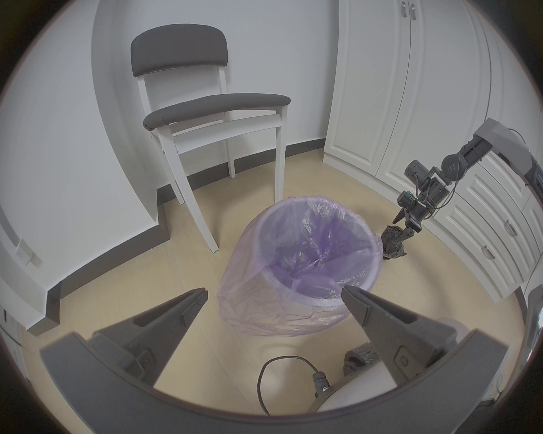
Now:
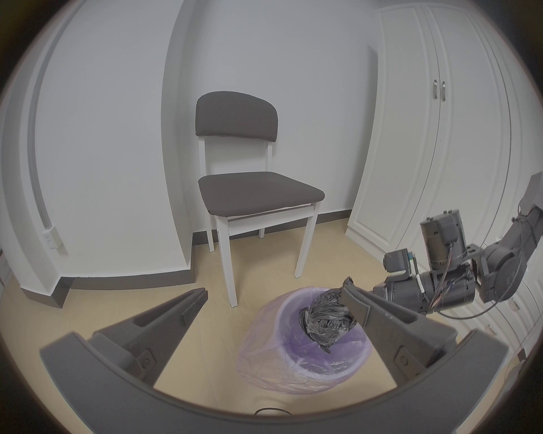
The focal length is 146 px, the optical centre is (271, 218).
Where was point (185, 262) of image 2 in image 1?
[152, 218]
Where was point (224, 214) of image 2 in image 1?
[163, 121]
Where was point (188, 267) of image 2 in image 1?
[156, 222]
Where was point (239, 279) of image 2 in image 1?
[216, 222]
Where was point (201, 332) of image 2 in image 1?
[186, 289]
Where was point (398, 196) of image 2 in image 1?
[374, 111]
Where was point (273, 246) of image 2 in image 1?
[247, 183]
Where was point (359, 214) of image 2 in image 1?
[335, 138]
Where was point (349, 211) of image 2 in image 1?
[323, 139]
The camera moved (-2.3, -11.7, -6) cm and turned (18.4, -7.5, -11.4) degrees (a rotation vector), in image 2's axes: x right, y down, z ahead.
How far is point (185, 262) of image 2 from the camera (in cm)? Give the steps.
In image 1: (152, 218)
Lens distortion: too large to triangulate
Estimated depth ≈ 53.7 cm
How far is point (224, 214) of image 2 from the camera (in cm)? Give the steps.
In image 1: (163, 121)
Lens distortion: too large to triangulate
Estimated depth ≈ 31.2 cm
